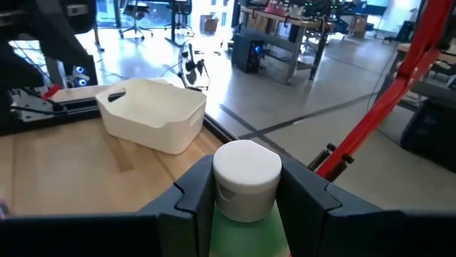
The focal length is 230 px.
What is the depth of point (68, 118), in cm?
49.2
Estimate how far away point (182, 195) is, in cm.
6.7
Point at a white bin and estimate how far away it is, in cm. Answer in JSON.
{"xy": [154, 117], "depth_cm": 54.1}
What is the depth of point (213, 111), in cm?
237.2
